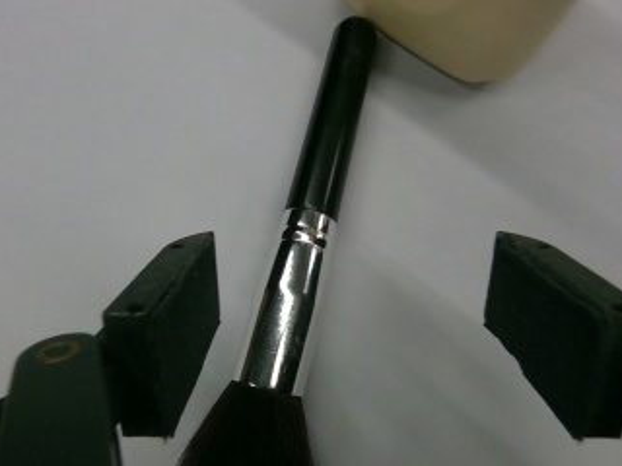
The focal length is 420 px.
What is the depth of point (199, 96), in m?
0.153
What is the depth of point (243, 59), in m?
0.158
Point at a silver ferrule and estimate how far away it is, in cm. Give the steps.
Pixel: (278, 348)
Edge pixels: (269, 387), (310, 209)
Apparent span = sqrt((310 - 269)**2 + (387 - 209)**2) = 183 px
Real span ~ 5.0 cm
Distance = focal length * real span / apparent span = 420 * 5.0 / 183 = 11.5 cm
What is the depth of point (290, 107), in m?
0.152
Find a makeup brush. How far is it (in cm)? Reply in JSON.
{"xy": [251, 432], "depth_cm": 10.2}
